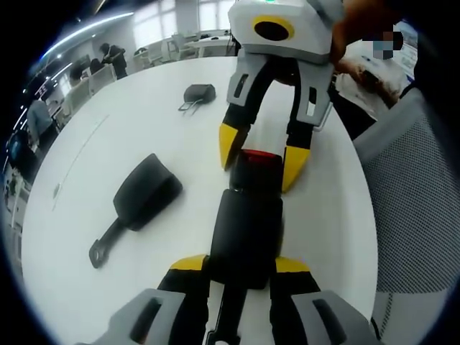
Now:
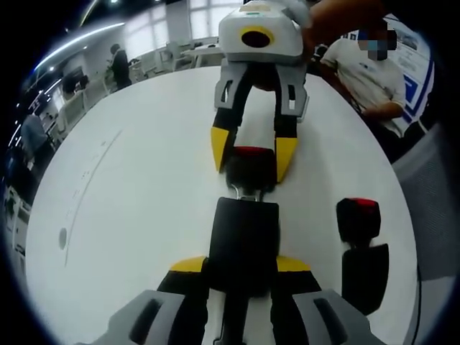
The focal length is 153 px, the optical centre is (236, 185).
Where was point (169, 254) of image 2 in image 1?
[108, 183]
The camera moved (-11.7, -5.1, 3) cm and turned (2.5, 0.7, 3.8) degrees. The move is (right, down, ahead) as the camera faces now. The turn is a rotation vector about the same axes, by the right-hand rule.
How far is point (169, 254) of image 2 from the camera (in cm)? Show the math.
Same point in image 1: (108, 183)
Lens distortion: too large to triangulate
Depth by eye ~ 12.7 cm
